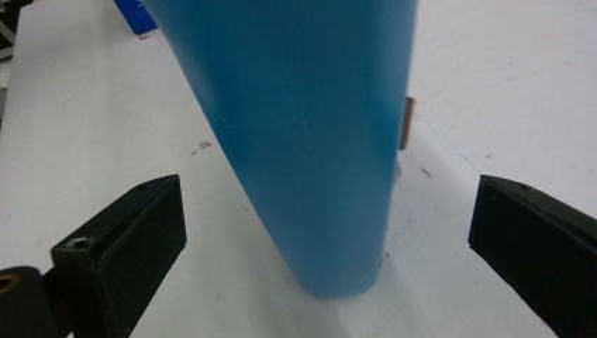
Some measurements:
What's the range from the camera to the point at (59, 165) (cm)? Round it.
23 centimeters

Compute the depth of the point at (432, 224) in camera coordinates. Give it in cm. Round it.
16 centimeters

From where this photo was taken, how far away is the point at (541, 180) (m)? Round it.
0.17 meters

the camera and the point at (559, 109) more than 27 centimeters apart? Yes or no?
no

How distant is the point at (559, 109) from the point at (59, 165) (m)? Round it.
0.35 meters

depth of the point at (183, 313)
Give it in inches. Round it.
6 inches

